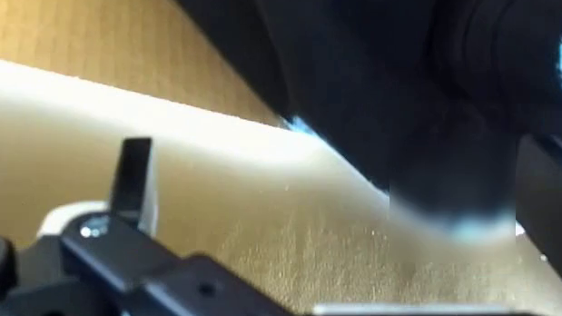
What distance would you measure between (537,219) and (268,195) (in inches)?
6.47

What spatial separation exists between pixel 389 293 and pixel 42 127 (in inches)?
6.96

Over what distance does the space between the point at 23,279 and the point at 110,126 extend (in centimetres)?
17.4

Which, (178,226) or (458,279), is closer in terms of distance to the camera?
(178,226)

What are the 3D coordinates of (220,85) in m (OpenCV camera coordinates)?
(-0.028, -0.033, 0.301)

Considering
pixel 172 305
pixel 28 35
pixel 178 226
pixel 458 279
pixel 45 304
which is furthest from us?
pixel 458 279

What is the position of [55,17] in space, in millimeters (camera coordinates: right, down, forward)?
(-91, -57, 258)

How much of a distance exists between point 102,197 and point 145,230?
142 mm

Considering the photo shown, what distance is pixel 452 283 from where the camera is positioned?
35.1cm

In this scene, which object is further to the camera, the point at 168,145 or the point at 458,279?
the point at 458,279

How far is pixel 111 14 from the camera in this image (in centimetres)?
27.6

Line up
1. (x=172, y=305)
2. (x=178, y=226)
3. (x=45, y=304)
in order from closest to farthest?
1. (x=172, y=305)
2. (x=45, y=304)
3. (x=178, y=226)

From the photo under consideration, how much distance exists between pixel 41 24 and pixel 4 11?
0.015m

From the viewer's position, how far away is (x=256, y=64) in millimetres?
299

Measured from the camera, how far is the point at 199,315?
8.8 cm

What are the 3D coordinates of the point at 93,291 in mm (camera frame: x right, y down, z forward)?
(-30, 22, 107)

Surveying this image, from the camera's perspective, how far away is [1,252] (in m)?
0.104

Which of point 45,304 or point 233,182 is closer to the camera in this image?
point 45,304

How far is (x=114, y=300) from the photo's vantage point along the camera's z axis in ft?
0.329

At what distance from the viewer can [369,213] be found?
1.113ft

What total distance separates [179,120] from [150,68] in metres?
0.028

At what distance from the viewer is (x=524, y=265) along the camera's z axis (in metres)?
0.384

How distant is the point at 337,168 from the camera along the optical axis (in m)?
0.339
